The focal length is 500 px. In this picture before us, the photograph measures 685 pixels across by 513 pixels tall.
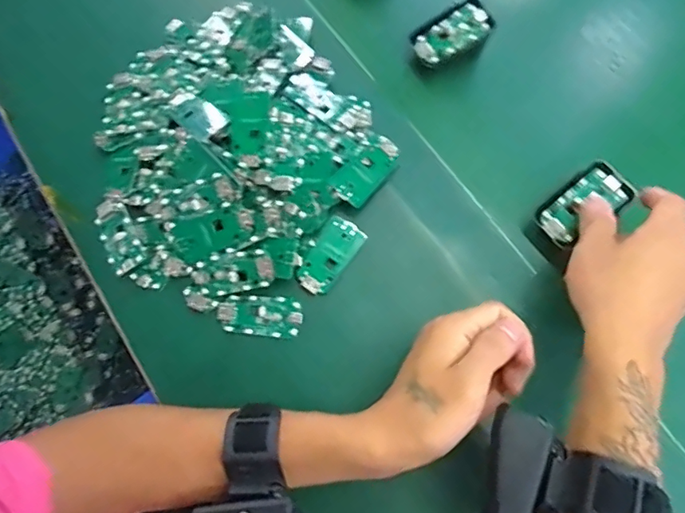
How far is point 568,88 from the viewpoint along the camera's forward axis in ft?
3.117

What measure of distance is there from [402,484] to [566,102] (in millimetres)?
854

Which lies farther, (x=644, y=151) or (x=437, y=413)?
(x=644, y=151)

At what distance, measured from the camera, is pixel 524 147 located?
1.022 metres

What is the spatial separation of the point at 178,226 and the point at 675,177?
35.77 inches

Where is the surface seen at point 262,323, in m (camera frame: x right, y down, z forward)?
(-0.062, 0.052, 0.390)

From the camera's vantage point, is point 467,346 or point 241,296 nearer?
point 467,346

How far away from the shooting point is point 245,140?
1.320ft

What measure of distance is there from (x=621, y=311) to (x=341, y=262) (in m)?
0.195

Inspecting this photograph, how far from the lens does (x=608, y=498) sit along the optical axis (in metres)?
0.264

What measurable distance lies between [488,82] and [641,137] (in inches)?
11.91

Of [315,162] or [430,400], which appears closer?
[430,400]

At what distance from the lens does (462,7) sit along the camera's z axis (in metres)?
0.451

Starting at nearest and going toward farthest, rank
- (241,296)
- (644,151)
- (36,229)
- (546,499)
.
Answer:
(546,499) < (241,296) < (36,229) < (644,151)

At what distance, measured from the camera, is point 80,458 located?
32.1cm

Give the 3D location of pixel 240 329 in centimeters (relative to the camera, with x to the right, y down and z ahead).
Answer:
(-8.0, 5.7, 38.9)

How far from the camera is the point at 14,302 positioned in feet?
2.401

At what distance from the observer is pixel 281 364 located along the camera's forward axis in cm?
38.5

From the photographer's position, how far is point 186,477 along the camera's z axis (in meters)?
0.320

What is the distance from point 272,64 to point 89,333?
519mm

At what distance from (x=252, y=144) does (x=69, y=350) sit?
512 millimetres

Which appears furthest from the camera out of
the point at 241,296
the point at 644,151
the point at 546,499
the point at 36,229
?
the point at 644,151

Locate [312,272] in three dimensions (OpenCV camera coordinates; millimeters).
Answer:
(-24, 12, 395)
